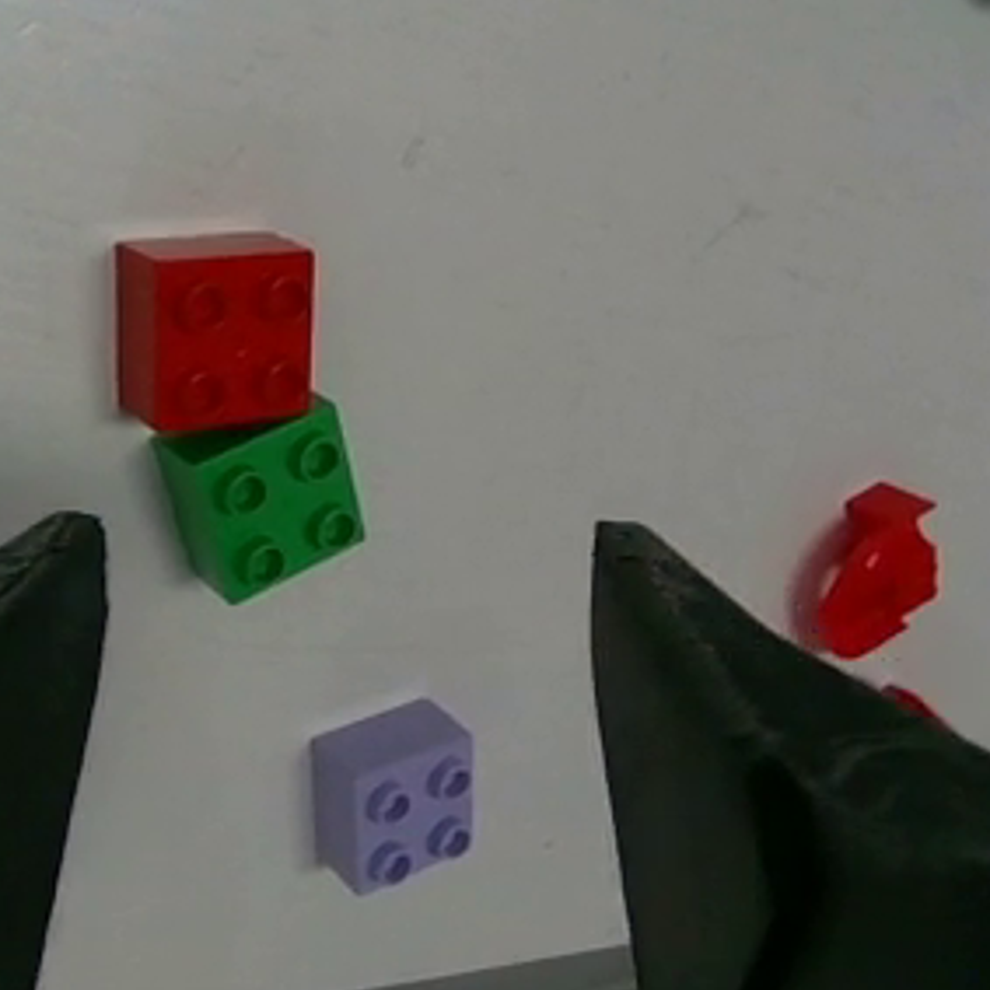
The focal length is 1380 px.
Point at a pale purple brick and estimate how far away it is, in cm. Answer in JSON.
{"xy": [397, 792], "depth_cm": 29.6}
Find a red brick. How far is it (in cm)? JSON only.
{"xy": [218, 330], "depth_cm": 24.2}
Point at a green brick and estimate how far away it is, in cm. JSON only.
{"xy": [260, 501], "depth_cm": 25.7}
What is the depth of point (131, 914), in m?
0.295
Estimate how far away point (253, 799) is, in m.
0.304
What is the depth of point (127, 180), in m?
0.248
